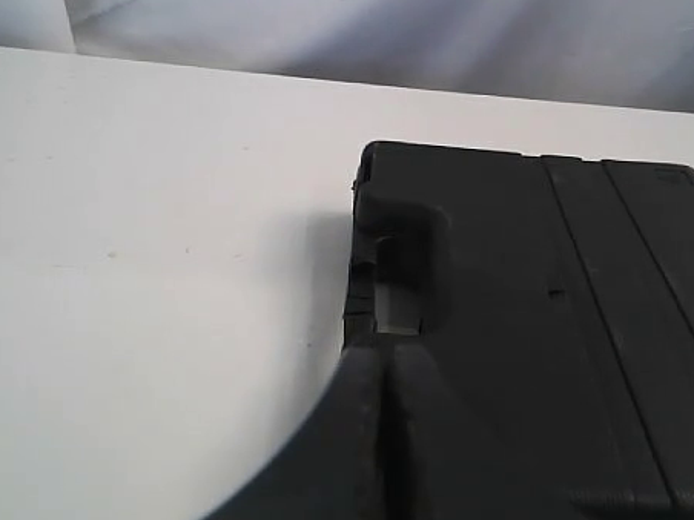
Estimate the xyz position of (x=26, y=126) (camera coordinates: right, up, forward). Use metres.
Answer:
(-0.238, 0.100, 0.575)

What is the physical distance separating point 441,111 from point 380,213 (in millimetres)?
270

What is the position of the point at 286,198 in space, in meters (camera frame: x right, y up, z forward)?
(-0.041, 0.042, 0.512)

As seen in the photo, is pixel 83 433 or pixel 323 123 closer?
pixel 83 433

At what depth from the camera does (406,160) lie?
1.456 ft

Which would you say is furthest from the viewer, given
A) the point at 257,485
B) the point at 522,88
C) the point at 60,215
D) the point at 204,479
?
the point at 522,88

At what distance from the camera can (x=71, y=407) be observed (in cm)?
35.6

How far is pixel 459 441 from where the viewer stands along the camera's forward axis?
0.087 meters

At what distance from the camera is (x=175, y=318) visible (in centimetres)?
40.9

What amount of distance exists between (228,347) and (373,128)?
0.277 m

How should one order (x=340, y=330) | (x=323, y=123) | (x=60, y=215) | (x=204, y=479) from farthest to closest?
1. (x=323, y=123)
2. (x=60, y=215)
3. (x=340, y=330)
4. (x=204, y=479)

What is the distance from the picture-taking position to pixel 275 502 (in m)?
0.073

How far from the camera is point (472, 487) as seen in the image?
76 mm

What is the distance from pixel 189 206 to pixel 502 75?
1.698 feet

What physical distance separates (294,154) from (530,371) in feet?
1.023

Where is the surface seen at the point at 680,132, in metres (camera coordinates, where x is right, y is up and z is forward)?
(0.288, 0.110, 0.639)

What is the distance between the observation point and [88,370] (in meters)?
0.376

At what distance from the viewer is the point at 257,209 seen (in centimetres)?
49.9

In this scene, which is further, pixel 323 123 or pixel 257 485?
pixel 323 123

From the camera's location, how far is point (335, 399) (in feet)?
0.320

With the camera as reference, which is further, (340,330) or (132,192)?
(132,192)

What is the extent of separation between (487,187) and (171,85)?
0.343 meters

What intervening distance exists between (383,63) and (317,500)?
0.845m
